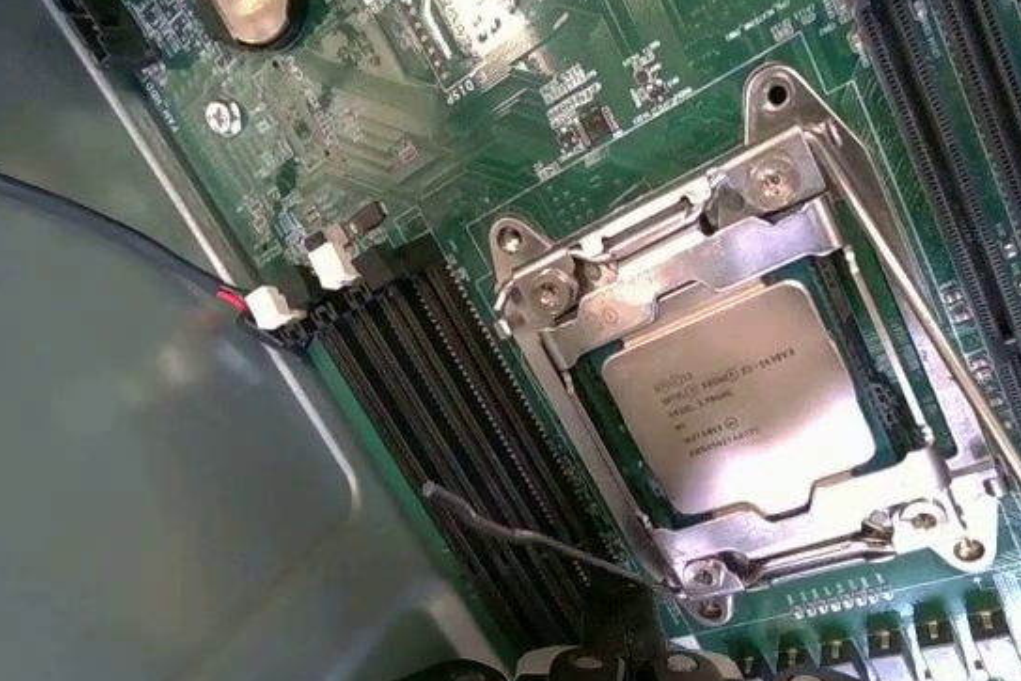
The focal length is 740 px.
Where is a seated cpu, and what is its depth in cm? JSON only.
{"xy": [760, 411], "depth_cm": 14.1}
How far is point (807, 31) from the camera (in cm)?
12.0
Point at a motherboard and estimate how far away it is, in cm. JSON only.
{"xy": [433, 119], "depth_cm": 14.7}
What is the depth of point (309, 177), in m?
0.162
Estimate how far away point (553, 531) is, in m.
0.177
